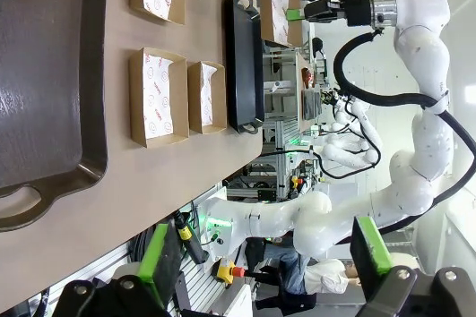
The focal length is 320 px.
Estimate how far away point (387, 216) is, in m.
0.81
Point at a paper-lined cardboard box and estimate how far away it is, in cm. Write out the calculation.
Pixel: (173, 102)
Opposite edges: (157, 49), (160, 145)
Apparent size = √((160 - 157)² + (145 - 49)²) = 96 px
True size ≈ 15.7 cm
Distance = focal length × true size / apparent size = 320 × 15.7 / 96 = 52.3 cm
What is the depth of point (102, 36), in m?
0.34
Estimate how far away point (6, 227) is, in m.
0.20
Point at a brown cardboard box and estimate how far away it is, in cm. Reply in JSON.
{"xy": [194, 71], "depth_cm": 62.2}
